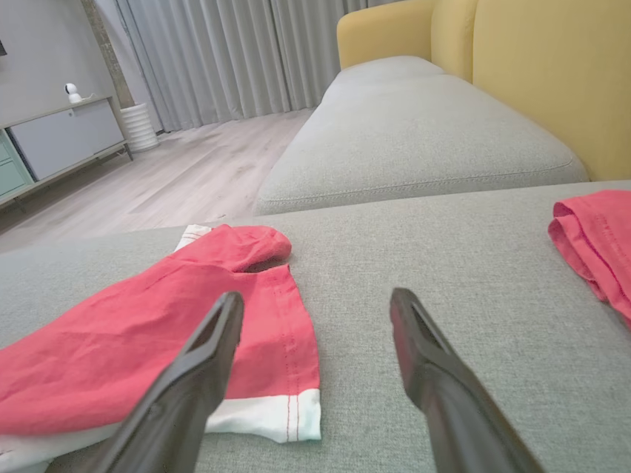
What's the distance from my viewpoint to the spot at (557,263) in inches?
Answer:
10.3 inches.
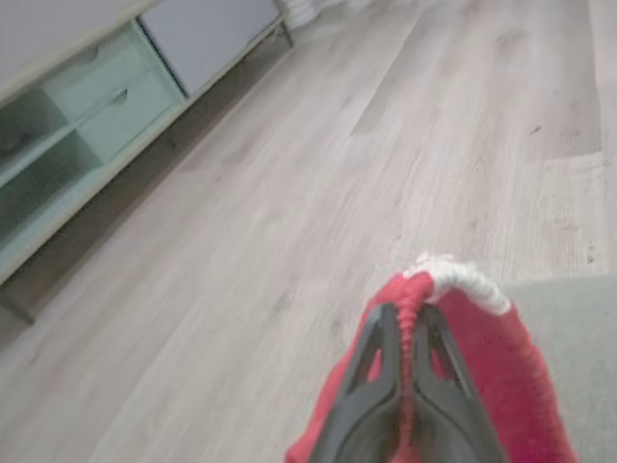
What's the distance from my viewpoint to the spot at (613,366) in inches?
Answer:
9.4 inches.
